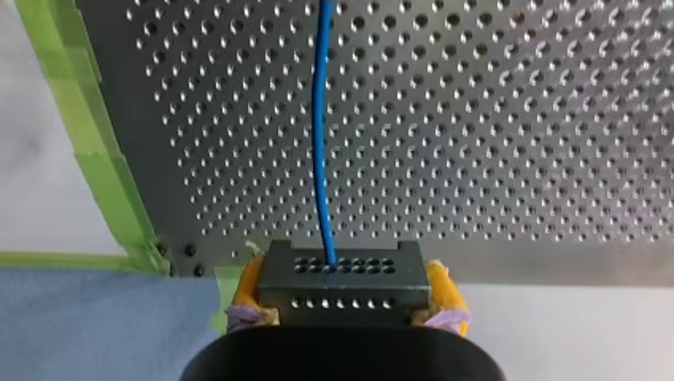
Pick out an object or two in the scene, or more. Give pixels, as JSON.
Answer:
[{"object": "connector", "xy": [342, 275]}]

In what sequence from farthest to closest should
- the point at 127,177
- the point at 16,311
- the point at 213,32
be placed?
the point at 16,311 → the point at 127,177 → the point at 213,32

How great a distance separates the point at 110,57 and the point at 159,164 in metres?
0.094

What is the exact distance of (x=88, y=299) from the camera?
579mm

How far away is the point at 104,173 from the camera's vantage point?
415mm

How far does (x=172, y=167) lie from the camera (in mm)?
404

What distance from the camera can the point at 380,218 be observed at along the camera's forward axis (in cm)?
42.3

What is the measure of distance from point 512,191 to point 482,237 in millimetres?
54

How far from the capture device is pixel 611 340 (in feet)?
1.756

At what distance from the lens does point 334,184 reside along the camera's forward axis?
40.3cm

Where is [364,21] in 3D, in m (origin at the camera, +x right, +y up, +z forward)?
(0.017, 0.118, 0.311)

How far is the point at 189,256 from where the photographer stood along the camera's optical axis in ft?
1.562

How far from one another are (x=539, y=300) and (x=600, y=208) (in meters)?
0.129

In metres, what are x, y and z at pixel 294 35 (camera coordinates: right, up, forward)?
(-0.030, 0.113, 0.320)

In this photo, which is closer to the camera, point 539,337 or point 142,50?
point 142,50

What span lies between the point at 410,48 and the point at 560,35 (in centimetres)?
9.5

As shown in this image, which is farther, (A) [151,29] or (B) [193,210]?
(B) [193,210]

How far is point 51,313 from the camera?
23.13 inches
